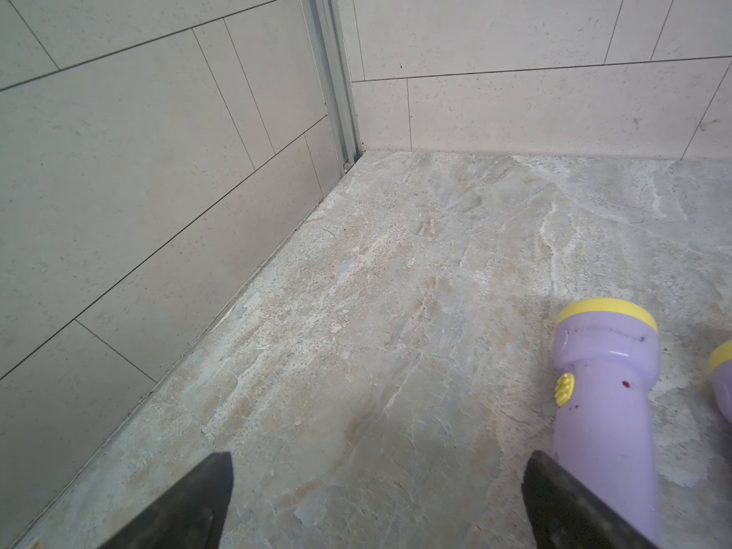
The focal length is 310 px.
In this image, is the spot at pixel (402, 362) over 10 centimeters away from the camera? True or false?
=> True.
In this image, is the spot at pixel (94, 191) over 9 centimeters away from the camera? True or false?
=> True.
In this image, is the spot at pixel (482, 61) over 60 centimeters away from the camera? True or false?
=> False.
